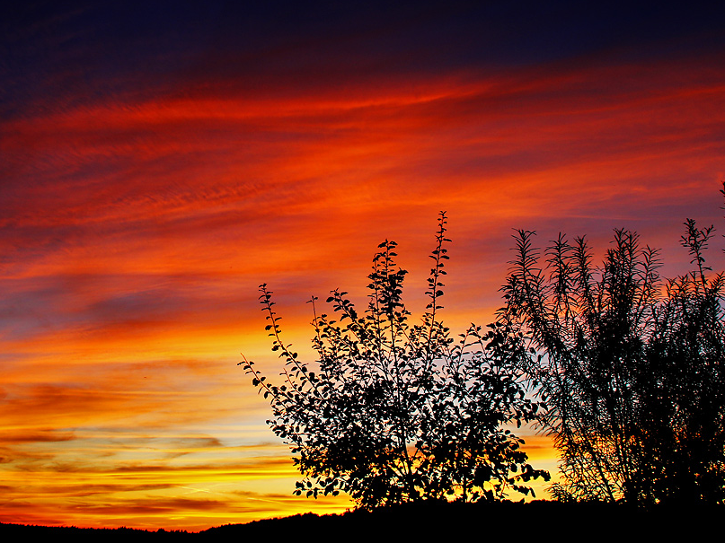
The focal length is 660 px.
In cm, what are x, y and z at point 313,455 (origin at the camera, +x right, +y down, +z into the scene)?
(-84, 315, 1128)

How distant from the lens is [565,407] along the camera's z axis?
1196 centimetres

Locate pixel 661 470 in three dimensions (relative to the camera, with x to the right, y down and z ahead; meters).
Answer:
(5.40, 3.60, 11.63)

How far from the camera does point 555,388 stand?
39.9ft

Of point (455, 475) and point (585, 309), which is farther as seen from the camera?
point (585, 309)

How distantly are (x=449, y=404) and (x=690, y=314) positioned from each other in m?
5.42

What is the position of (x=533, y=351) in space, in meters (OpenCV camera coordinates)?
(3.18, 1.49, 12.08)

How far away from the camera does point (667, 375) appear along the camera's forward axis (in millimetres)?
11881

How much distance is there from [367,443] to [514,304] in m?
3.90

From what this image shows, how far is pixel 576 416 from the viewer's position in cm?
1198

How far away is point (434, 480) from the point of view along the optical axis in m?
10.6

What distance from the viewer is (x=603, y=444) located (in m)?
11.9

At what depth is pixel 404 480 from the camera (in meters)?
10.7

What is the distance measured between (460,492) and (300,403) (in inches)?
123

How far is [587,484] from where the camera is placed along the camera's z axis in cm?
1226

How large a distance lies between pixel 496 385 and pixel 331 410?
2.83m

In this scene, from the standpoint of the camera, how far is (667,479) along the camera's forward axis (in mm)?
11427

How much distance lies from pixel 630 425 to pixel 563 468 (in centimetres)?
158

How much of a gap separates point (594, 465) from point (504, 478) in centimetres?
254
